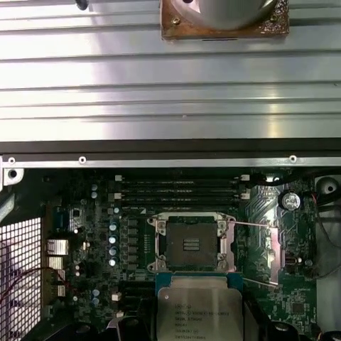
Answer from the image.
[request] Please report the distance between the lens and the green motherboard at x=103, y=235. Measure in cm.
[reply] Measured from the camera, the green motherboard at x=103, y=235 is 32.9 centimetres away.
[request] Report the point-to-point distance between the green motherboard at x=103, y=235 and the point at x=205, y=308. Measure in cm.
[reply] The point at x=205, y=308 lies at a distance from the green motherboard at x=103, y=235 of about 22.1 centimetres.
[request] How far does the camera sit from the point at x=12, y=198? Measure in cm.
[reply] Along the camera's viewing axis, the point at x=12, y=198 is 20.1 centimetres out.
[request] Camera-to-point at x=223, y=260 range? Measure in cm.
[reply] The estimated depth of the point at x=223, y=260 from the camera is 32.0 centimetres.
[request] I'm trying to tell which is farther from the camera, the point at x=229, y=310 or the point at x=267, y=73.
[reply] When the point at x=229, y=310 and the point at x=267, y=73 are compared by camera distance, the farther is the point at x=267, y=73.
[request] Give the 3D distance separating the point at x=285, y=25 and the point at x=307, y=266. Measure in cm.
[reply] The actual distance between the point at x=285, y=25 and the point at x=307, y=266 is close to 28.8 centimetres.
